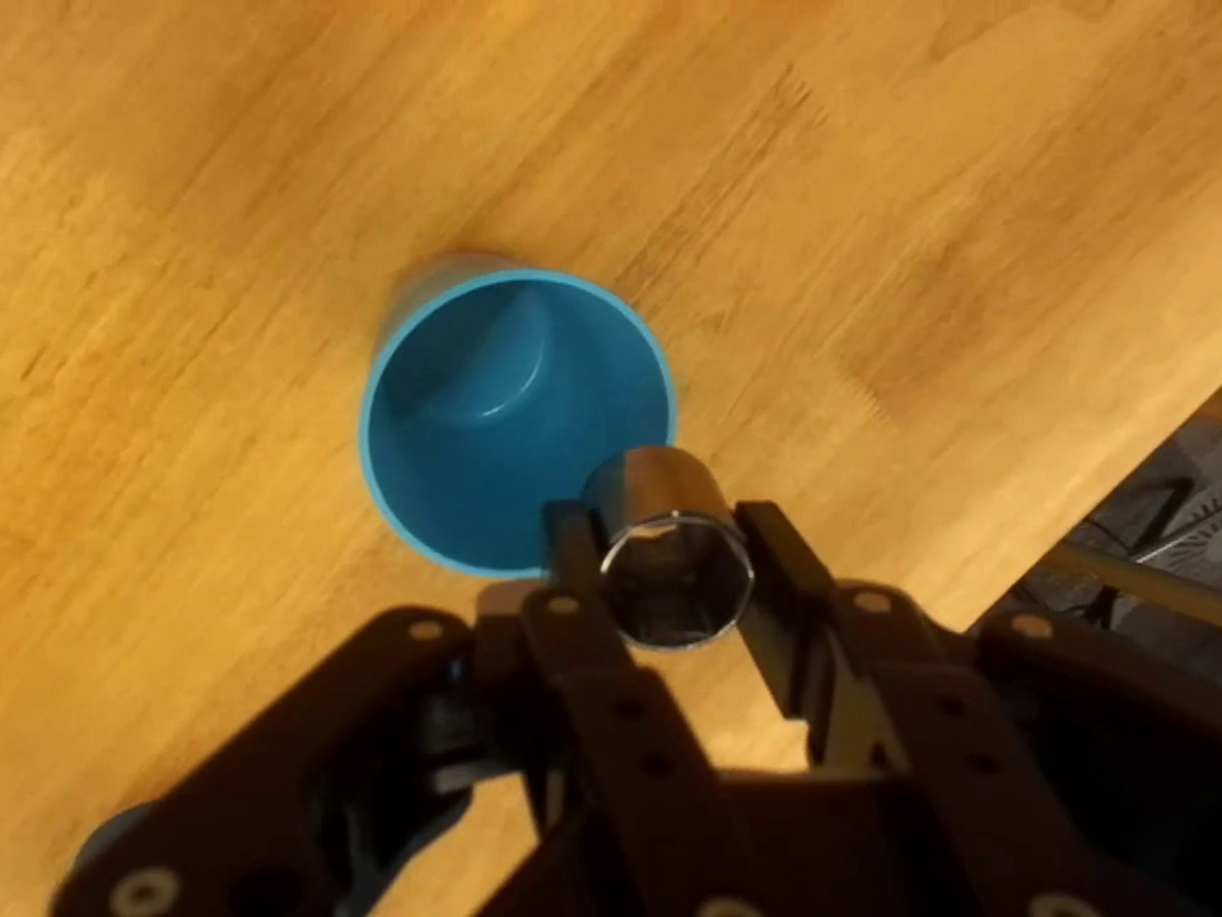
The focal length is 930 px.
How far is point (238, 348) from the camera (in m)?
0.282
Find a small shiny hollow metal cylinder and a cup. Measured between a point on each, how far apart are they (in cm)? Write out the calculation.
Small shiny hollow metal cylinder: at (676, 568), depth ≈ 16.1 cm
Cup: at (518, 377), depth ≈ 29.6 cm
Offset across the image ≈ 5.2 cm
Depth offset = 29.6 − 16.1 = 13.5 cm
Distance = √(offset across the image² + depth offset²) = √(5.2² + 13.5²) = 14.5 cm
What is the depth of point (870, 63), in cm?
28.4
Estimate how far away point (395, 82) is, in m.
0.260
